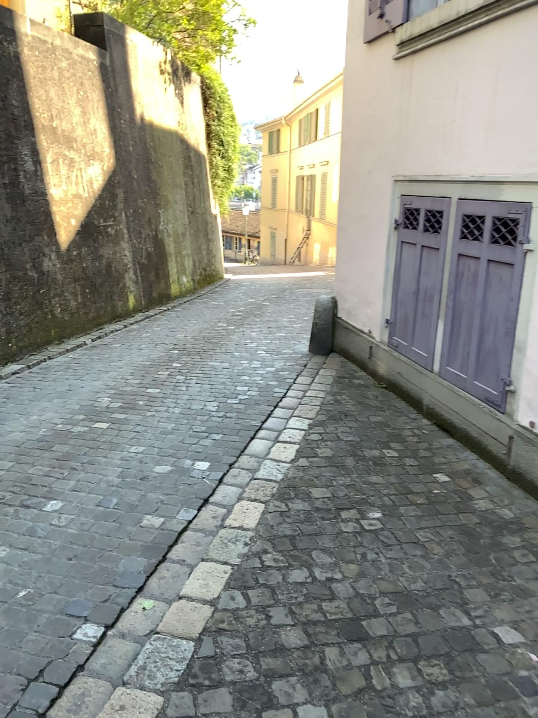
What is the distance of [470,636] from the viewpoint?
2.07 m

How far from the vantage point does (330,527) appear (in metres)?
2.63

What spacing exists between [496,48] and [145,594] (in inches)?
125

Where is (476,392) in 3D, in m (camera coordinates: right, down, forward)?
(1.24, 0.21, 3.58)

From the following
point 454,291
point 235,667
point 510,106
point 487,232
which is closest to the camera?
point 235,667

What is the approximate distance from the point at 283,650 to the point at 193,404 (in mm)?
2518

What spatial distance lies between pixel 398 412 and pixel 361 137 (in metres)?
2.23

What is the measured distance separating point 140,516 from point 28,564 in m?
0.53

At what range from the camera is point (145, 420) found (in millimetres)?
3912

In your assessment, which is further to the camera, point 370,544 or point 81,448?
point 81,448

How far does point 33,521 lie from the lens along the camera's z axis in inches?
103

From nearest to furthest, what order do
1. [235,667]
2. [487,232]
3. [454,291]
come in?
[235,667]
[487,232]
[454,291]

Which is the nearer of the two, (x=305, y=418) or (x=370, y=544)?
(x=370, y=544)

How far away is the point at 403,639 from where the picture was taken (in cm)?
201

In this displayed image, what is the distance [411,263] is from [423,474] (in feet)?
5.48

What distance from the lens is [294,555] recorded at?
2395 mm

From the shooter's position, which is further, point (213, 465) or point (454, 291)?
point (454, 291)

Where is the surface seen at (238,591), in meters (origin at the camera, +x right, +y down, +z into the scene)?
(-0.12, 0.84, 2.15)

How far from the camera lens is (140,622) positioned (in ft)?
6.67

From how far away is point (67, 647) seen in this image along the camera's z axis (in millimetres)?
1907

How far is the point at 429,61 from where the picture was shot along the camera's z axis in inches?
153

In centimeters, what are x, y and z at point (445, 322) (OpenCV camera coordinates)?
(114, -22, 387)

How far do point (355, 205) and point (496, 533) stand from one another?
3.07 meters
